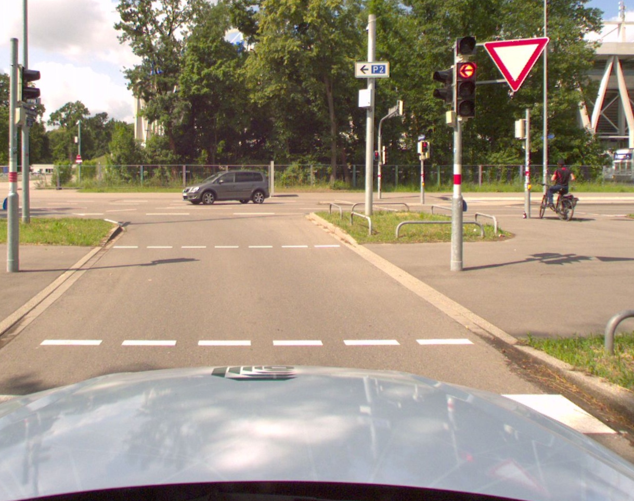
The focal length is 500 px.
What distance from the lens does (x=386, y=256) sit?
9.21 meters

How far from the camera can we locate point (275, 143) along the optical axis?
42.8 meters

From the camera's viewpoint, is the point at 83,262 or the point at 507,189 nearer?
the point at 83,262

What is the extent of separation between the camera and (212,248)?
9966mm

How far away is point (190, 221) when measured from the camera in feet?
48.2

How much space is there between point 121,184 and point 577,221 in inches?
1343

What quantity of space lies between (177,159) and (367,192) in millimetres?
15962

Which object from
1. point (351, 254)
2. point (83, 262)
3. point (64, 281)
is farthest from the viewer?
point (351, 254)

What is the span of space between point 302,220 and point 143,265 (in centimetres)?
750

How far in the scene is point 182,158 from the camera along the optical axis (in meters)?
41.2

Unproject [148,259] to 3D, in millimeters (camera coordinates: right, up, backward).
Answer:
(-2973, -174, -8598)

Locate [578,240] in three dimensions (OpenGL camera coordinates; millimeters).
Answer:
(5227, 278, -11302)

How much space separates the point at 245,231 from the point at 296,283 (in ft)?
19.1

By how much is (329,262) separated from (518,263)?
2956mm

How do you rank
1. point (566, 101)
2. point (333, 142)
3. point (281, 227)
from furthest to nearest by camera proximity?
point (566, 101)
point (333, 142)
point (281, 227)

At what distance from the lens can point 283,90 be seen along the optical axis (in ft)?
117

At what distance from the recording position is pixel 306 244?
10663 mm

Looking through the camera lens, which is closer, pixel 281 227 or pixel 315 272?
pixel 315 272

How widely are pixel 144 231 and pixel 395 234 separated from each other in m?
6.10

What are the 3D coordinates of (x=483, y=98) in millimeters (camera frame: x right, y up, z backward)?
(14879, 13764, -47030)

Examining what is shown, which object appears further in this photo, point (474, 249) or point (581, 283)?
point (474, 249)

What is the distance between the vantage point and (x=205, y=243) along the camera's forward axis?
34.7ft

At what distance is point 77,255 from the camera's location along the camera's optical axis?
8.85 meters
